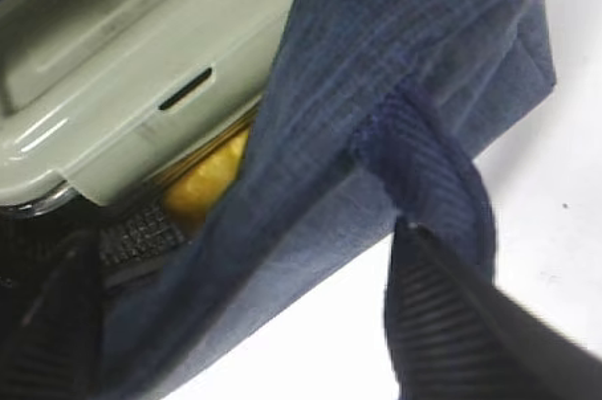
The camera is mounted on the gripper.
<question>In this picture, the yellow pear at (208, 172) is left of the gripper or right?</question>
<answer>left</answer>
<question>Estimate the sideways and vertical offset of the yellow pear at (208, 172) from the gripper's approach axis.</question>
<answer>1.0 centimeters left, 2.7 centimeters down</answer>
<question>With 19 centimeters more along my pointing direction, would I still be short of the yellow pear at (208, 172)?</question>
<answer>no</answer>
